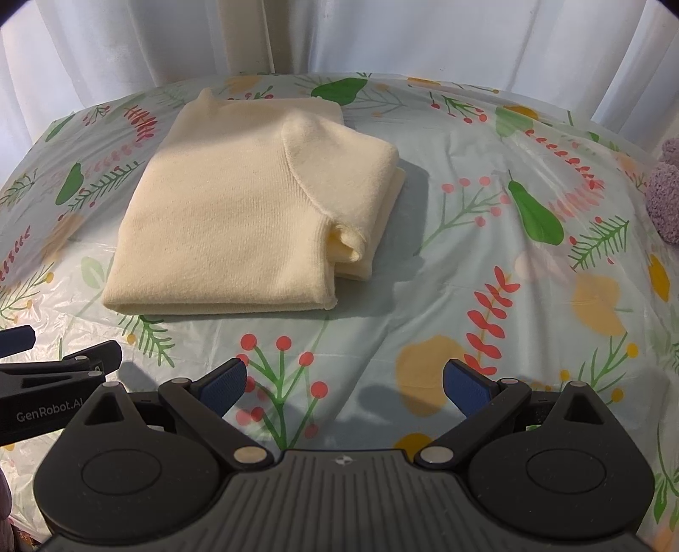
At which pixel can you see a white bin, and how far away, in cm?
The camera can't see the white bin from here.
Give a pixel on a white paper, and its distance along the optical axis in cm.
I can't answer that: there isn't a white paper in the photo.
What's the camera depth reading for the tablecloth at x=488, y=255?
25.7 centimetres
